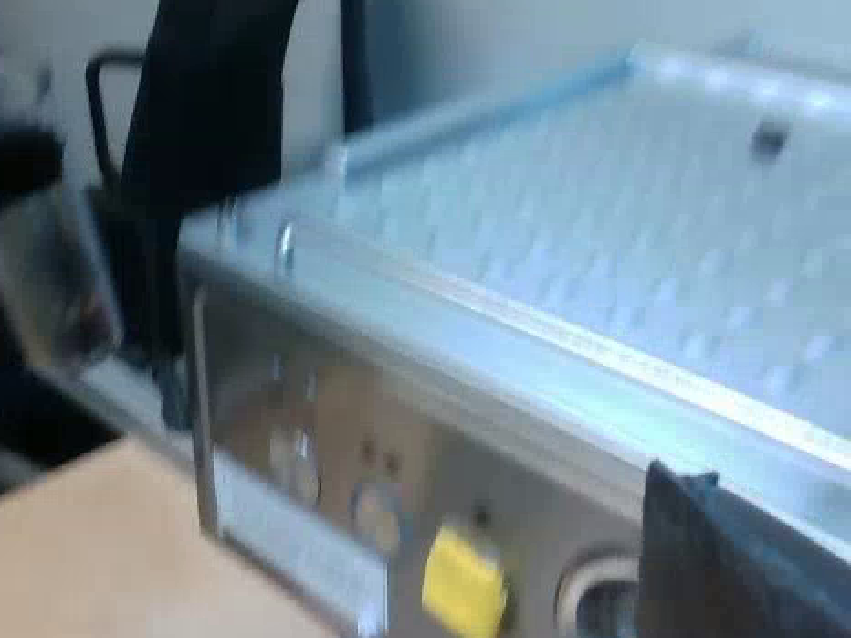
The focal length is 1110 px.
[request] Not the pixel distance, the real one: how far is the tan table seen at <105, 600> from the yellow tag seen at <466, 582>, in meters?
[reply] roughly 0.438 meters
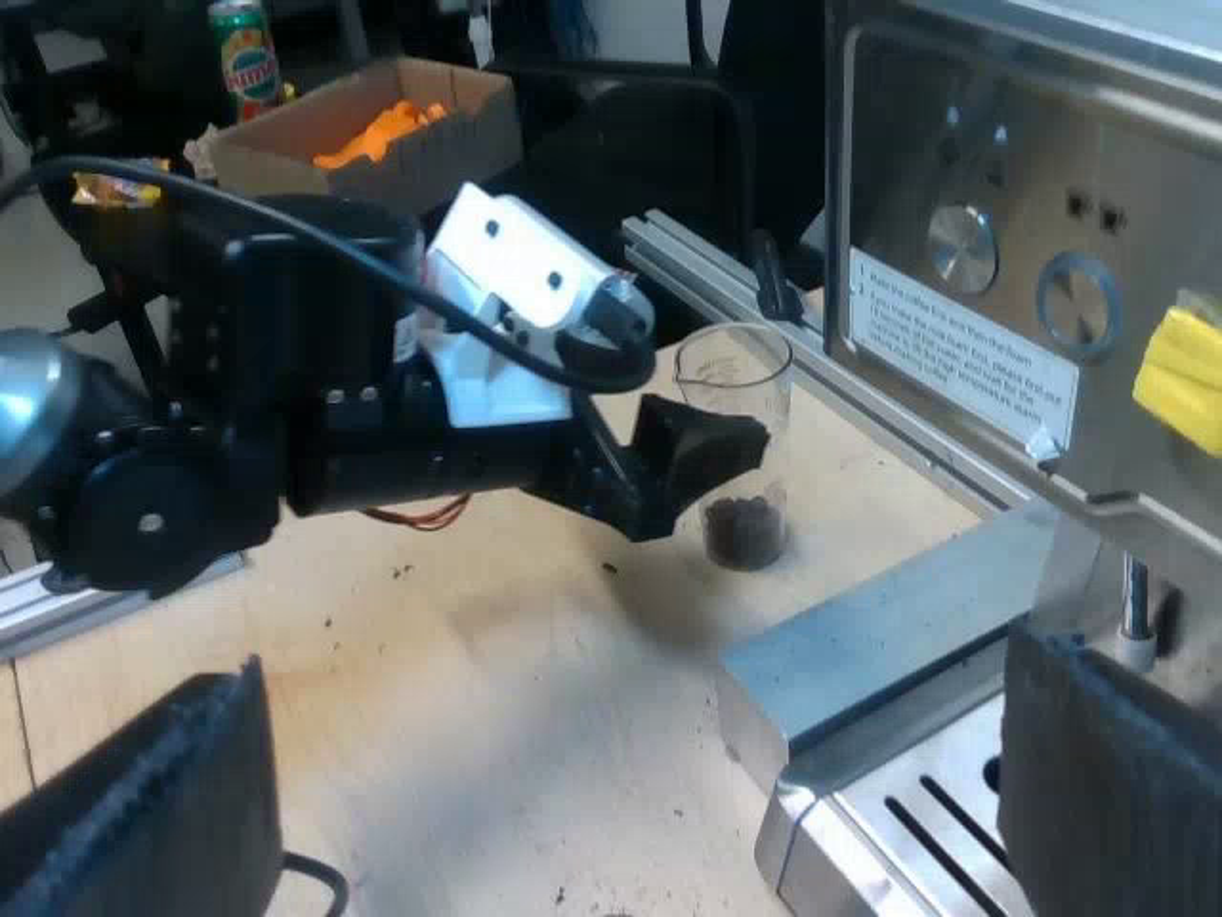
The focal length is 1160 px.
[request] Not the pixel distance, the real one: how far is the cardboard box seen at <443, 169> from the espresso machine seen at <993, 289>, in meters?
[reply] roughly 0.867 meters
